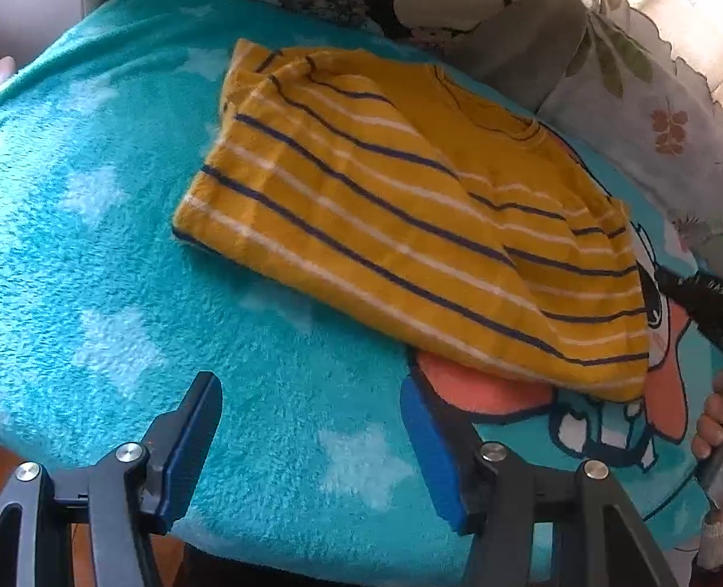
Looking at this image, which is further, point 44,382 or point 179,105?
point 179,105

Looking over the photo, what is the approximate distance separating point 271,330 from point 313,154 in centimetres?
11.4

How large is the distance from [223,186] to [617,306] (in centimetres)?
32.8

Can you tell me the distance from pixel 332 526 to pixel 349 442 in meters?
0.052

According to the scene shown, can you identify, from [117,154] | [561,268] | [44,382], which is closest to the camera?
[44,382]

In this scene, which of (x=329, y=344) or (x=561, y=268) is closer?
(x=329, y=344)

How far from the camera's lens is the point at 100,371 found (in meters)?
0.166

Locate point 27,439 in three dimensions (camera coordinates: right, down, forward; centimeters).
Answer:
(-19.1, 9.0, 13.6)

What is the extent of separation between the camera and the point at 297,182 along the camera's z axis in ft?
0.702

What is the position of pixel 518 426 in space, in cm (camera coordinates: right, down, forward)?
(11.8, 9.7, 24.2)

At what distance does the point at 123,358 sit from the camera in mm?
174

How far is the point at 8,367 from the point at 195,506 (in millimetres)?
143

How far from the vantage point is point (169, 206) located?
0.215 meters

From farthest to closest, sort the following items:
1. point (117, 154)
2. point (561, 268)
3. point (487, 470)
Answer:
1. point (561, 268)
2. point (117, 154)
3. point (487, 470)

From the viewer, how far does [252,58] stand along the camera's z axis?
0.850 feet

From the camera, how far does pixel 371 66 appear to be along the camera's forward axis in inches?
12.57

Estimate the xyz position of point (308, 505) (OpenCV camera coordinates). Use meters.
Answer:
(-0.026, 0.119, 0.181)

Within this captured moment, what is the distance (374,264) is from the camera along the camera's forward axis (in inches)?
8.71

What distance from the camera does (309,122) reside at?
22.9cm

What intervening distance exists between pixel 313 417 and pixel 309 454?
0.022 m

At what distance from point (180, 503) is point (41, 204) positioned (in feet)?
0.796

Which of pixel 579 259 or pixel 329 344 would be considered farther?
pixel 579 259

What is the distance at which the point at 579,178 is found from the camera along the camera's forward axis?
1.196 feet
